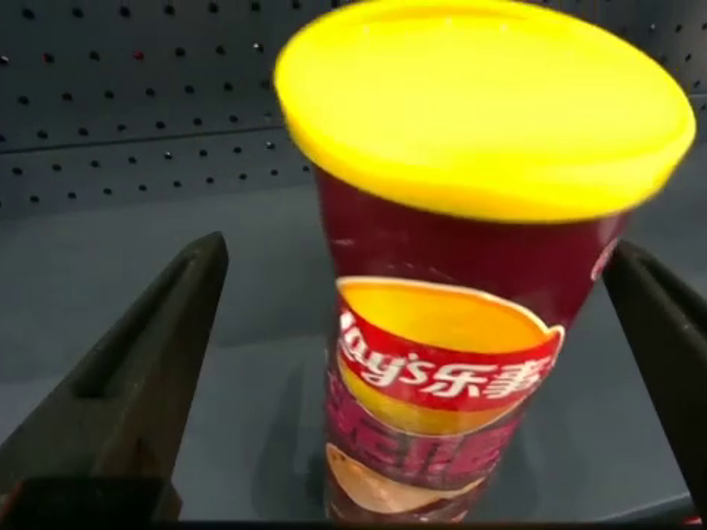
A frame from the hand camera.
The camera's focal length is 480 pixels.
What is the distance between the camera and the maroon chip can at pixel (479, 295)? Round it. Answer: The maroon chip can at pixel (479, 295) is at a depth of 3 in.
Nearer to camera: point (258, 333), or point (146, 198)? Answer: Of the two, point (258, 333) and point (146, 198), the one nearest the camera is point (258, 333).
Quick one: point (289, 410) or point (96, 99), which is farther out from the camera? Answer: Of point (96, 99) and point (289, 410), the more remote from the camera is point (96, 99).
